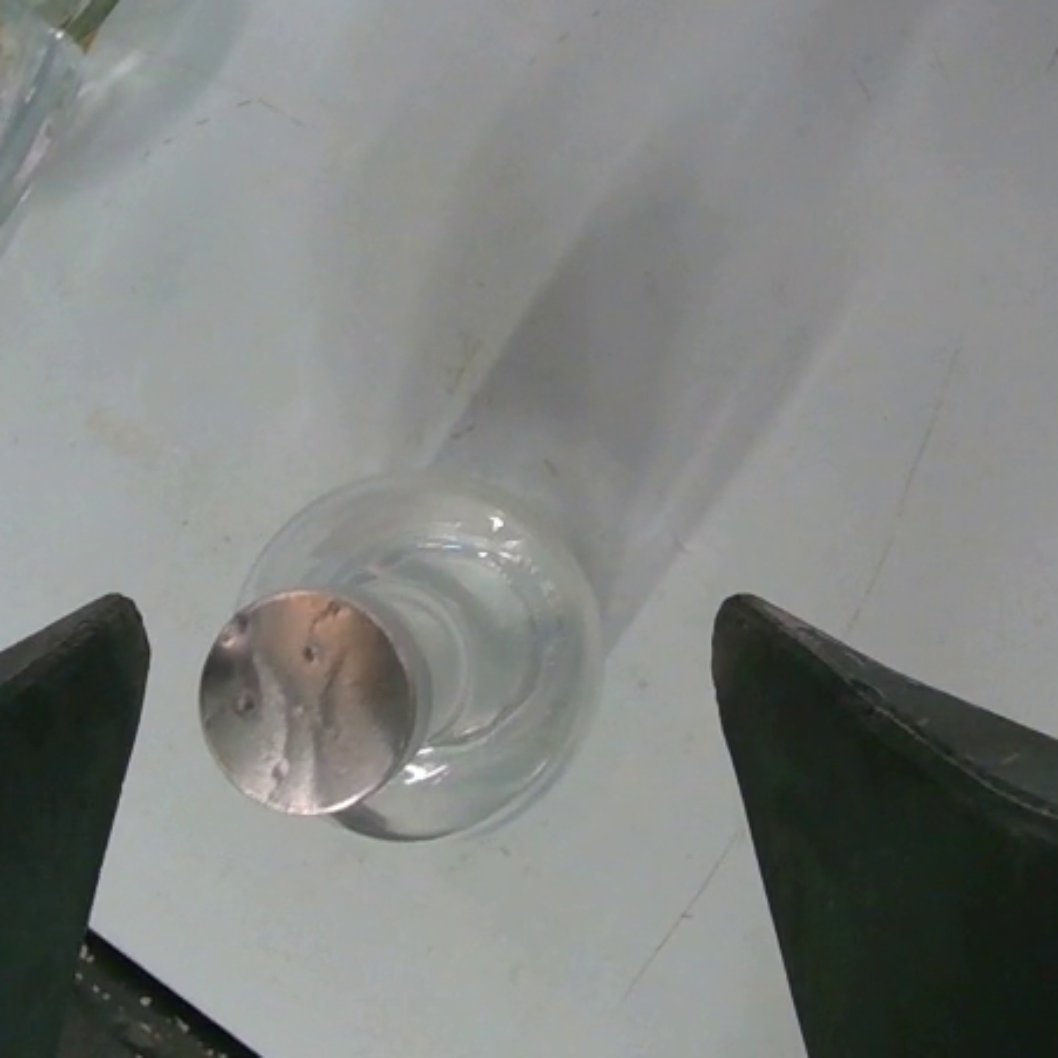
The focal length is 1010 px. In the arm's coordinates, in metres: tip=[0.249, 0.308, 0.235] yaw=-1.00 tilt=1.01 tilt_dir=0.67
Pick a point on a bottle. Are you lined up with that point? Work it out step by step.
Bottle: pixel (408, 658)
Where the gripper would land if lowered straight down: (422, 619)
Offset right in the image ≈ -0.002 m
Offset up in the image ≈ -0.006 m
Image right, in the arm's axes = (cos(yaw), sin(yaw)) = (cos(-1.00), sin(-1.00)) = (0.540, -0.841)
Image up, in the arm's axes = (-sin(yaw), cos(yaw)) = (0.841, 0.540)
Move = offset right · image right + offset up · image up = -0.002 · (0.540, -0.841) + (-0.006) · (0.841, 0.540) = (-0.006, -0.002) m
Goal = tip + move = (0.249, 0.308) + (-0.006, -0.002) = (0.243, 0.306) m
Length of the move = √((-0.006)² + (-0.002)²) = 0.006 m
Lined up (within 0.02 m)? 0.006 < 0.02, so yes
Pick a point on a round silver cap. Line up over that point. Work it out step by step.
Round silver cap: pixel (305, 689)
Where the gripper would land if lowered straight down: (422, 619)
Offset right in the image ≈ -0.016 m
Offset up in the image ≈ -0.011 m
Image right, in the arm's axes = (cos(yaw), sin(yaw)) = (cos(-1.00), sin(-1.00)) = (0.540, -0.841)
Image up, in the arm's axes = (-sin(yaw), cos(yaw)) = (0.841, 0.540)
Move = offset right · image right + offset up · image up = -0.016 · (0.540, -0.841) + (-0.011) · (0.841, 0.540) = (-0.018, 0.008) m
Goal = tip + move = (0.249, 0.308) + (-0.018, 0.008) = (0.231, 0.316) m
Length of the move = √((-0.018)² + 0.008²) = 0.01970 m
Lined up before the move (within 0.02 m)? 0.01970 < 0.02, so yes
